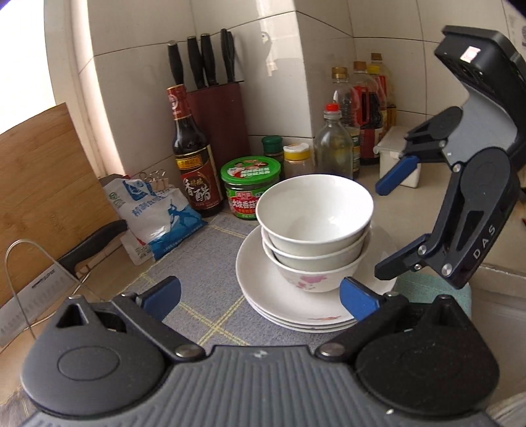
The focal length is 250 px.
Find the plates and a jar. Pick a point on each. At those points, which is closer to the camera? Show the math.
Plates: pixel (273, 295), depth: about 25.4 cm
Jar: pixel (251, 187), depth: about 38.6 cm
Comparison: 25.4 < 38.6
Answer: plates
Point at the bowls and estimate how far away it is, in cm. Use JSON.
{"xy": [314, 230], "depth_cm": 25.7}
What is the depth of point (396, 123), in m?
0.667
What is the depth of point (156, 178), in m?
0.410
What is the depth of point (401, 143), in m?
0.452
